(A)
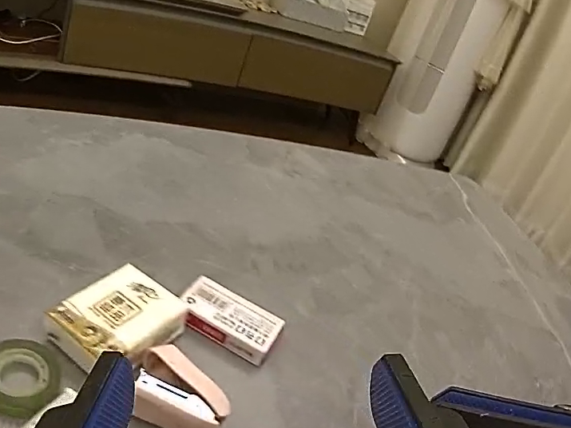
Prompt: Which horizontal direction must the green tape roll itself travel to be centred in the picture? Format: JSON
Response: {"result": "right"}

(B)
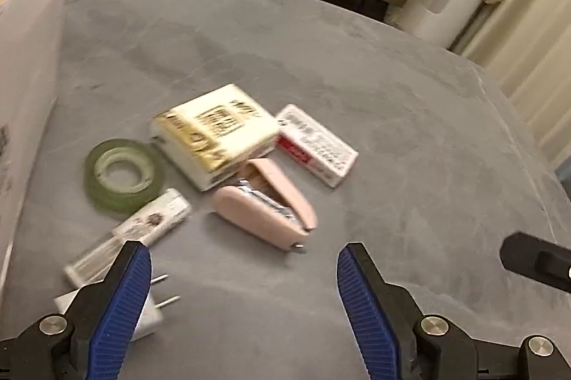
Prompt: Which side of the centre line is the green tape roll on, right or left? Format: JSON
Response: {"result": "left"}

